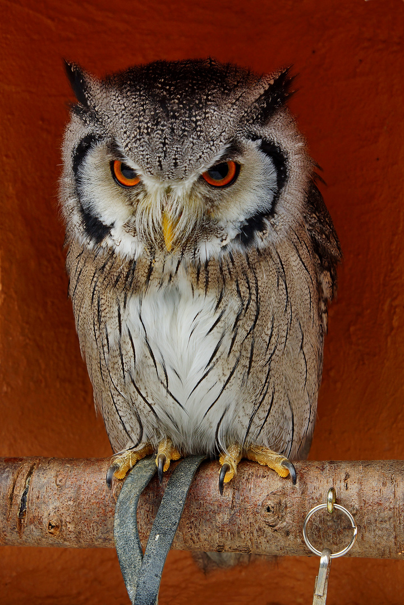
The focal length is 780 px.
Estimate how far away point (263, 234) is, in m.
0.380
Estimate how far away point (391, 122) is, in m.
0.484
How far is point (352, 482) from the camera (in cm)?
35.7
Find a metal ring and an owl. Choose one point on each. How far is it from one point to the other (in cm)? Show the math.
Metal ring: at (352, 522), depth ≈ 35.0 cm
Owl: at (197, 264), depth ≈ 37.6 cm
Difference across the image ≈ 13.6 cm
Depth difference = 37.6 − 35.0 = 2.6 cm
Distance = √(difference across the image² + depth difference²) = √(13.6² + 2.6²) = 13.8 cm
